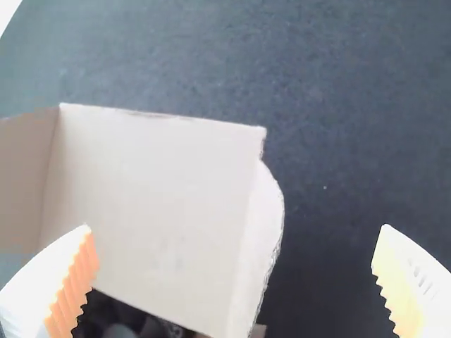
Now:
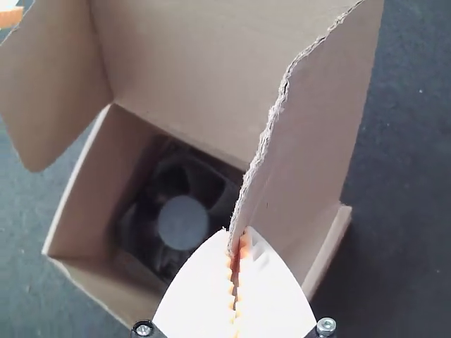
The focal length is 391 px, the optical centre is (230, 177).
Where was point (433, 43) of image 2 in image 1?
[337, 125]
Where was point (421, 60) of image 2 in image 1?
[324, 150]
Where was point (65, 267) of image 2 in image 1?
out of view
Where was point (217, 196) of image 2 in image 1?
[143, 324]
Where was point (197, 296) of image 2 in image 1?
out of view
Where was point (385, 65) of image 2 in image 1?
[284, 166]
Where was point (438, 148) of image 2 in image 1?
[349, 243]
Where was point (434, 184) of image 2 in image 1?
[347, 280]
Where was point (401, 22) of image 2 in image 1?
[300, 110]
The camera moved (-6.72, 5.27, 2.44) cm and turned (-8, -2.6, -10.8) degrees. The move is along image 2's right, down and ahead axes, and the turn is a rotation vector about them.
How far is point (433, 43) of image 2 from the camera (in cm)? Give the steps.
In image 1: (337, 125)
Lens distortion: too large to triangulate
Depth ~ 28.6 cm
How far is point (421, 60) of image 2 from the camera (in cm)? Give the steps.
In image 1: (324, 150)
Lens distortion: too large to triangulate
Depth ~ 28.7 cm
